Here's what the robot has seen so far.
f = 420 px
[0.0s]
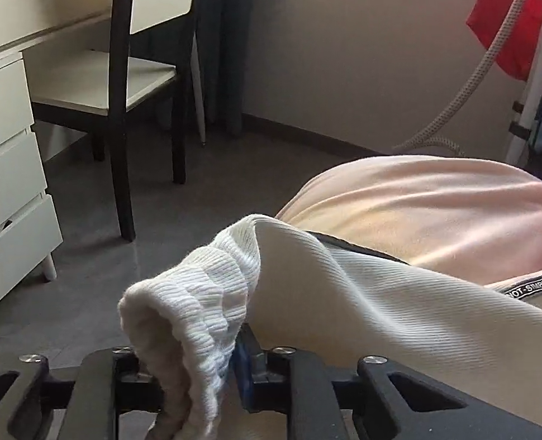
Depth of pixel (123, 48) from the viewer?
roughly 794 mm
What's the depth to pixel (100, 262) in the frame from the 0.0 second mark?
roughly 1044 mm
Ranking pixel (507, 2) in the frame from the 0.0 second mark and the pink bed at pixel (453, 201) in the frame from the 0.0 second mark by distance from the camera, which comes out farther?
pixel (507, 2) in the frame from the 0.0 second mark
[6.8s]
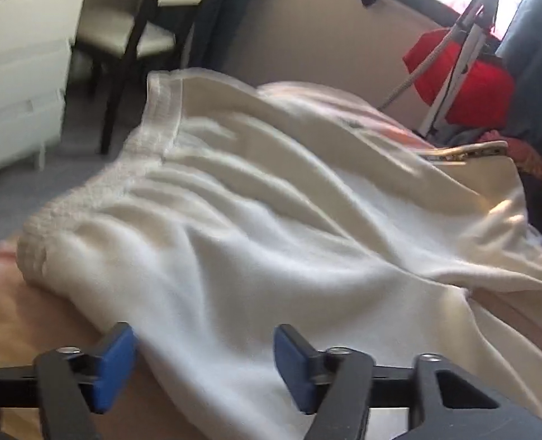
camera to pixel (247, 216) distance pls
roughly 326 mm
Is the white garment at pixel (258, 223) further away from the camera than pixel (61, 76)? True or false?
false
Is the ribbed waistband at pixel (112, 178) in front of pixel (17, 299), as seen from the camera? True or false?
false
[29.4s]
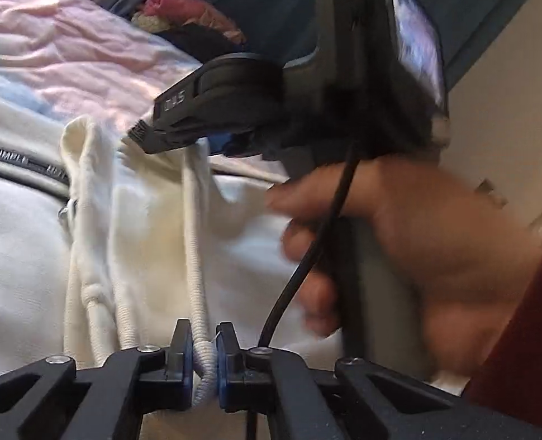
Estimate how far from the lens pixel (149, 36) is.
roughly 607 mm
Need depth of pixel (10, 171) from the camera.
roughly 198 mm
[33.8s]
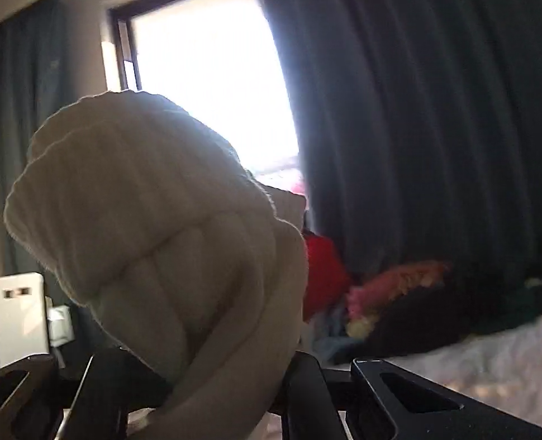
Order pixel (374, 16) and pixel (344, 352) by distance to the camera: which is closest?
pixel (344, 352)
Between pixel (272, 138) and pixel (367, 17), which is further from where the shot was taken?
pixel (272, 138)
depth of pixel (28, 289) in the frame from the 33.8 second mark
roughly 1326 mm
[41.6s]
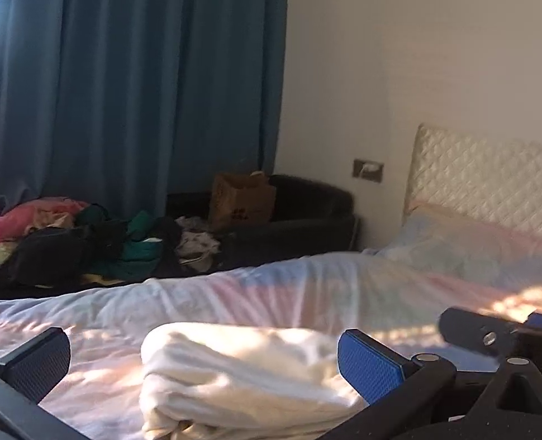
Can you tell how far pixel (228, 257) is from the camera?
roughly 1461 mm
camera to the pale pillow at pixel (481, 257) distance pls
roughly 1137 mm
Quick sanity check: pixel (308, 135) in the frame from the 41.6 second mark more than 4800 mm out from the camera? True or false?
false
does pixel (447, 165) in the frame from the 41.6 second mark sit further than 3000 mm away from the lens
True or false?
false
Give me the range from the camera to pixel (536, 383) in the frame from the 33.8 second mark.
roughly 438 mm
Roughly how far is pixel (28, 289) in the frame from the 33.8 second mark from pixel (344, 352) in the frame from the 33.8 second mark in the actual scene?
roughly 1136 mm
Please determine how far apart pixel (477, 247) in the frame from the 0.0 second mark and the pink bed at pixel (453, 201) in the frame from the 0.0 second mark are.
roughly 49 mm
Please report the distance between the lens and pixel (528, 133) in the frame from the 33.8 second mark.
roughly 1439 mm
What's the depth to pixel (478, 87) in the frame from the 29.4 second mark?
roughly 1842 mm
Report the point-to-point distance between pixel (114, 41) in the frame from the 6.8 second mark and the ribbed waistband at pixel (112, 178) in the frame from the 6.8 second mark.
roughly 1111 mm
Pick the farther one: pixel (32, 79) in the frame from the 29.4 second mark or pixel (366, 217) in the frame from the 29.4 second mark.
pixel (32, 79) in the frame from the 29.4 second mark
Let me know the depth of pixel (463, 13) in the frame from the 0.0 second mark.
roughly 1119 mm
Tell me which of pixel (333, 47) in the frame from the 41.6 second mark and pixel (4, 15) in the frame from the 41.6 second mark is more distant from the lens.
pixel (333, 47) in the frame from the 41.6 second mark
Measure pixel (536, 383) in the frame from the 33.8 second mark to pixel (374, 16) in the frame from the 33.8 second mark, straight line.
roughly 1546 mm
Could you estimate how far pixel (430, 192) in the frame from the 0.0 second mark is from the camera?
roughly 319 mm
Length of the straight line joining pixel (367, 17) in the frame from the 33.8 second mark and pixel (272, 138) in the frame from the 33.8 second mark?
roughly 691 mm
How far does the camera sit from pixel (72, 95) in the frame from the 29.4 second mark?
roughly 353 mm
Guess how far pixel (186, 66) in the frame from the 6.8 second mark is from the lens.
roughly 1789 mm
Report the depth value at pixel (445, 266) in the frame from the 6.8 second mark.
roughly 411 mm
